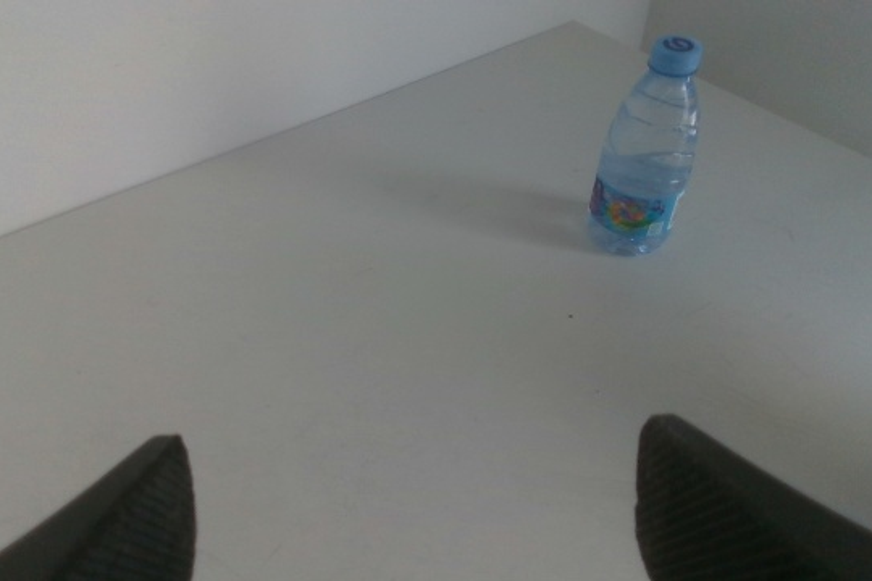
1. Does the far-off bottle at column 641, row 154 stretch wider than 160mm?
No
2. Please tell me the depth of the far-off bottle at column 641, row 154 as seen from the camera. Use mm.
513
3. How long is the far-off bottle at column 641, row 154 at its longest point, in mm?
165
